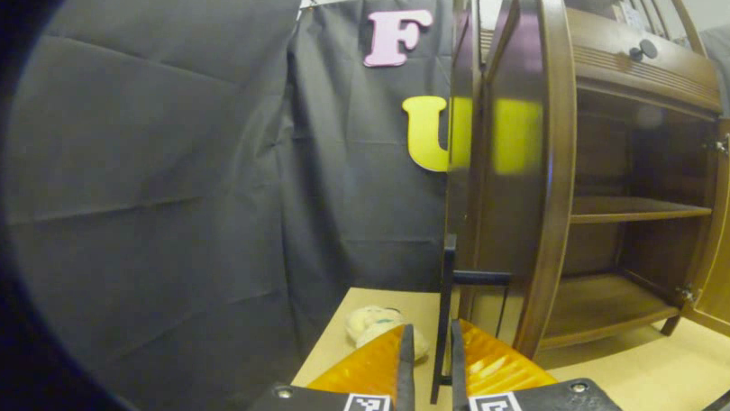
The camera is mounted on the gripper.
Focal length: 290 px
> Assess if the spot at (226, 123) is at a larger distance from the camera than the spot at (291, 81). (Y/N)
N
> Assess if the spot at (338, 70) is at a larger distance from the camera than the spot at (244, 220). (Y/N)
Y
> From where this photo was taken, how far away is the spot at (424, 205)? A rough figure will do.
117cm
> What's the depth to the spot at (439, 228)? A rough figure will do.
117cm
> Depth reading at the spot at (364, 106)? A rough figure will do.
120cm
